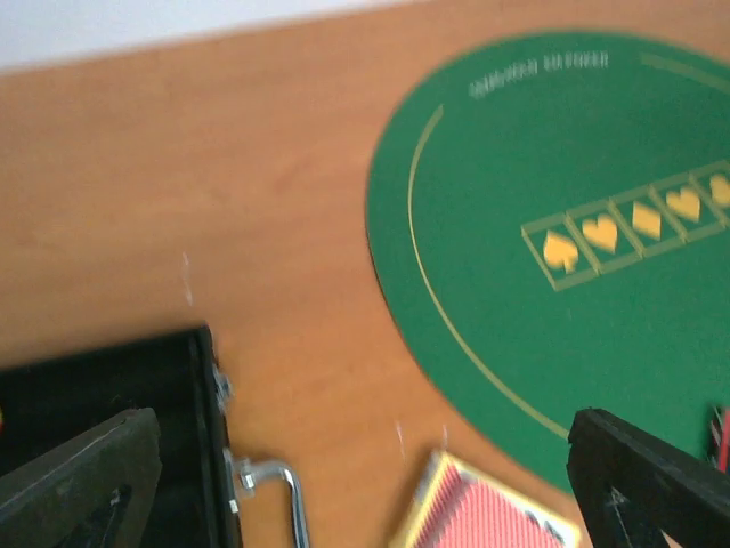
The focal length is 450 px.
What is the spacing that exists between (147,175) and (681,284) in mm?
454

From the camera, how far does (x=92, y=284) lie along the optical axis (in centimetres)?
33.6

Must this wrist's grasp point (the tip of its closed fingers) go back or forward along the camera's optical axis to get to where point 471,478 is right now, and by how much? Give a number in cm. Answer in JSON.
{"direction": "forward", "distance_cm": 17.6}

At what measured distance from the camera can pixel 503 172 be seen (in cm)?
39.9

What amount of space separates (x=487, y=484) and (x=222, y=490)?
0.155 meters

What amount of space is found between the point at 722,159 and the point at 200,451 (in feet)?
1.681

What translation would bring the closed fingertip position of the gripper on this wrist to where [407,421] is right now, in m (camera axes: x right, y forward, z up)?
(0.032, 0.210, -0.065)

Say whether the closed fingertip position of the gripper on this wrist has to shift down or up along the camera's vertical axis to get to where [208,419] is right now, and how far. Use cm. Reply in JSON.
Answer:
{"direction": "down", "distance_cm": 5.2}

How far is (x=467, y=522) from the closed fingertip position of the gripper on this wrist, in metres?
0.200

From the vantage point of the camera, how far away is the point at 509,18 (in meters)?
0.488

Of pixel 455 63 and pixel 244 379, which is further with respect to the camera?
pixel 455 63

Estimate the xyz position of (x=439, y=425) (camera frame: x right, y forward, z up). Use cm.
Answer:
(5.4, 30.6, -10.2)

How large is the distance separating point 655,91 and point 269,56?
0.394m

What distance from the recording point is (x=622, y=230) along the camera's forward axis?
379mm

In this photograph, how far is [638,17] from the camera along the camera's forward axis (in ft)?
1.645

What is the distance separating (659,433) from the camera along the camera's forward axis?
0.309 metres

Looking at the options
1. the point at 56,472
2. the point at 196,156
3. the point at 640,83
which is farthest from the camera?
the point at 640,83

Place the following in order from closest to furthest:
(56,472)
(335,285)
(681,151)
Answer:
1. (56,472)
2. (335,285)
3. (681,151)

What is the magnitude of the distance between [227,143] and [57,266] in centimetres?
16.9

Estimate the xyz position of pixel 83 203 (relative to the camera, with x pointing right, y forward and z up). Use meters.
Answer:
(-0.228, 0.364, 0.060)

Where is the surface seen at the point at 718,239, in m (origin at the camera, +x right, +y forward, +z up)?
(0.308, 0.380, 0.032)

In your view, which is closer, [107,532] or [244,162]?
[107,532]

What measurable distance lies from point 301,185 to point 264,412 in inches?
7.41

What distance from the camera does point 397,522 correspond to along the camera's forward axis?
27.9 centimetres

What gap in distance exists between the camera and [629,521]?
3.12 inches

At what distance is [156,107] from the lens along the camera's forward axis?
40.9 centimetres

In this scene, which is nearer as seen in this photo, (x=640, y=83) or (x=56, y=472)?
(x=56, y=472)
